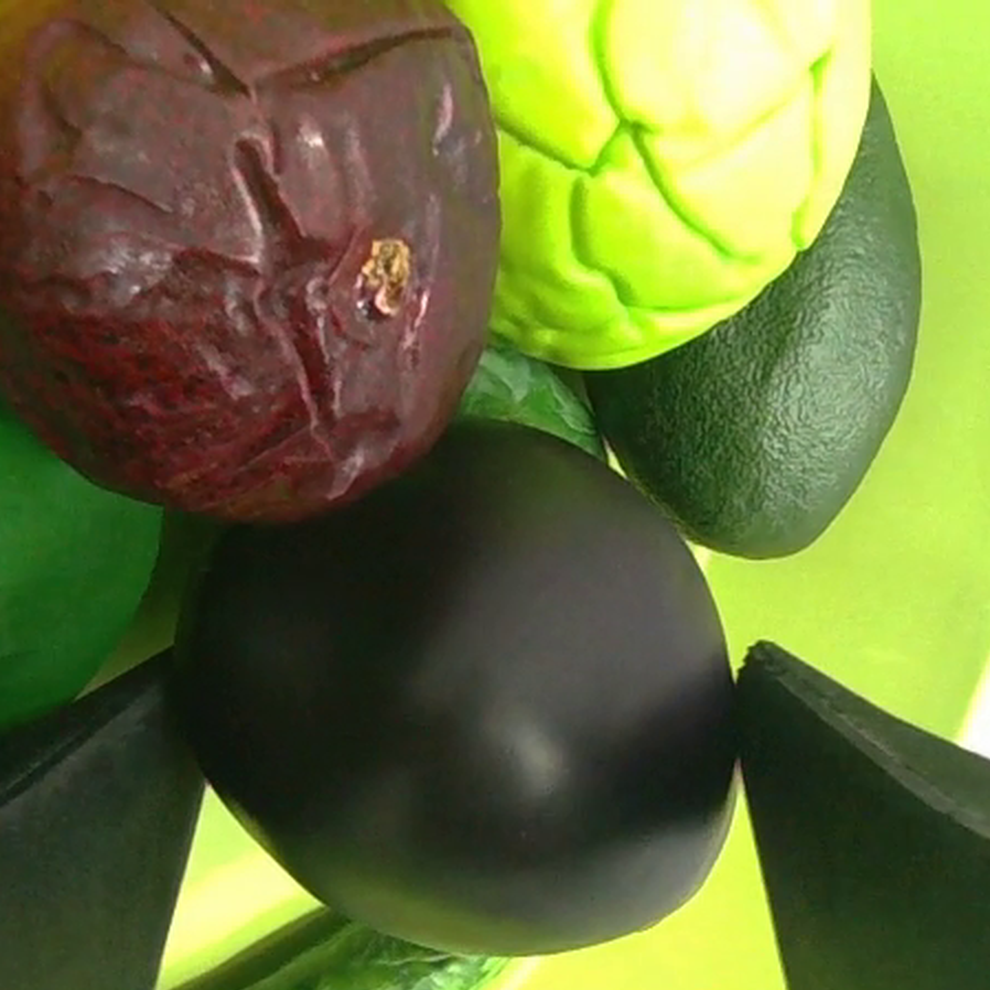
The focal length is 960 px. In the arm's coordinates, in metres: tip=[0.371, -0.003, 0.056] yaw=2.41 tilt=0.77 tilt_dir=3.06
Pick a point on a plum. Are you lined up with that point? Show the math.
Plum: pixel (219, 210)
Going straight down, the gripper lands at: (472, 661)
Error right in the picture ≈ -0.046 m
Error up in the picture ≈ 0.073 m
Picture right, in the arm's axes = (cos(yaw), sin(yaw)) = (cos(2.41), sin(2.41)) = (-0.744, 0.668)
Picture up, in the arm's axes = (-sin(yaw), cos(yaw)) = (-0.668, -0.744)
Move = error right × picture right + error up × picture up = -0.046 × (-0.744, 0.668) + 0.073 × (-0.668, -0.744) = (-0.015, -0.085) m
Target = tip + move = (0.371, -0.003) + (-0.015, -0.085) = (0.356, -0.088) m
Length of the move = √((-0.015)² + (-0.085)²) = 0.086 m
Lined up (within 0.02 m)? 0.086 ≥ 0.02, so no
